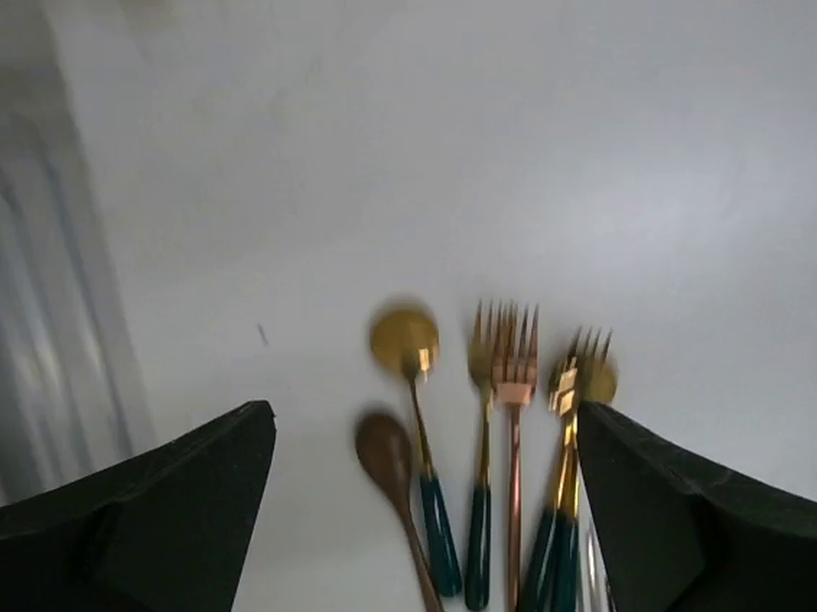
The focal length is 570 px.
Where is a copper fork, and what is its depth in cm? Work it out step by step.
Pixel: (514, 373)
Opposite edges: (506, 608), (516, 306)
Apparent size = √((516 - 506)² + (608 - 306)²) = 302 px
Actual size ≈ 18.7 cm
Distance from the camera = focal length × actual size / apparent size = 570 × 18.7 / 302 = 35.3 cm
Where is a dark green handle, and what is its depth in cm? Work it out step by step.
Pixel: (443, 560)
Opposite edges: (426, 476), (450, 596)
Apparent size = √((450 - 426)² + (596 - 476)²) = 122 px
Actual size ≈ 7.6 cm
Distance from the camera = focal length × actual size / apparent size = 570 × 7.6 / 122 = 35.5 cm
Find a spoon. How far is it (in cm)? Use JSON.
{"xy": [383, 443], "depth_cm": 33.2}
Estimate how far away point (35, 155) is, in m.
0.341
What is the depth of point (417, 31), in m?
0.321
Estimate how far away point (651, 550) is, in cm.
9.8
